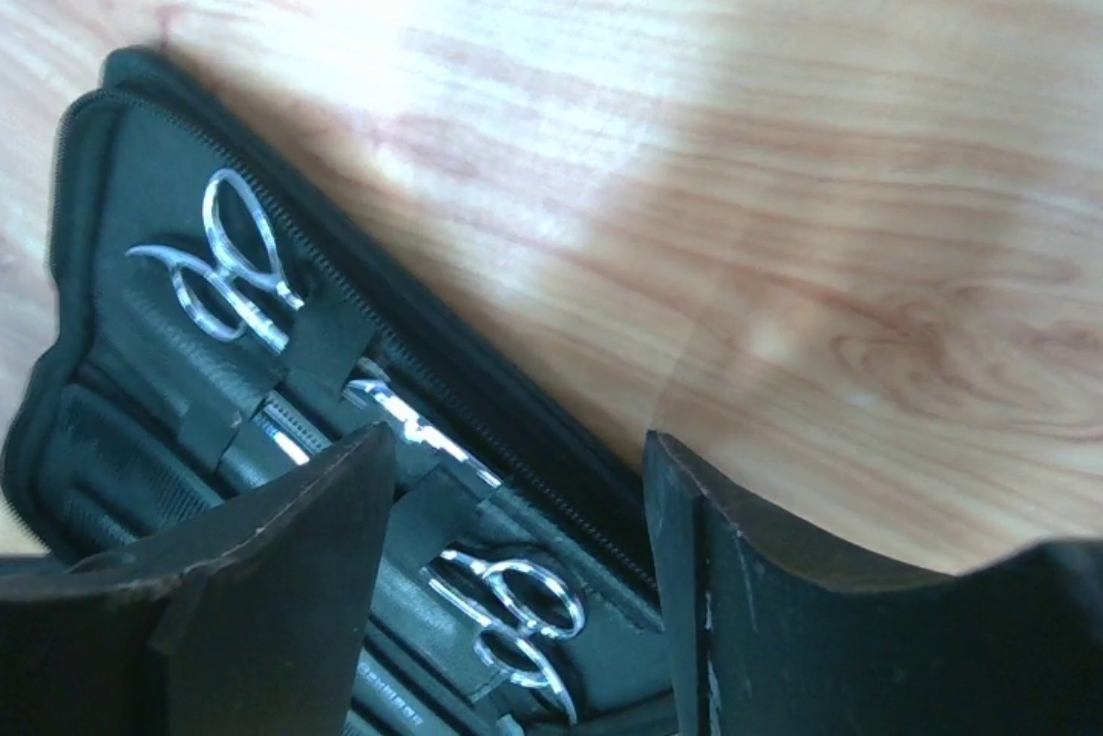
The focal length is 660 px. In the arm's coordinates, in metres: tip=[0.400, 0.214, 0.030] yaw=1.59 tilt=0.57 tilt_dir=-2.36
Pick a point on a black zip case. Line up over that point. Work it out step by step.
Black zip case: pixel (259, 338)
Going straight down, the gripper lands at: (522, 437)
Offset right in the picture ≈ -0.076 m
Offset up in the picture ≈ 0.012 m
Picture right, in the arm's axes = (cos(yaw), sin(yaw)) = (cos(1.59), sin(1.59)) = (-0.019, 1.000)
Picture up, in the arm's axes = (-sin(yaw), cos(yaw)) = (-1.000, -0.019)
Move = offset right · picture right + offset up · picture up = -0.076 · (-0.019, 1.000) + 0.012 · (-1.000, -0.019) = (-0.011, -0.076) m
New position = tip + move = (0.400, 0.214) + (-0.011, -0.076) = (0.389, 0.138) m
Length of the move = √((-0.011)² + (-0.076)²) = 0.077 m
Lined up before the move (within 0.02 m)? 0.077 ≥ 0.02, so no
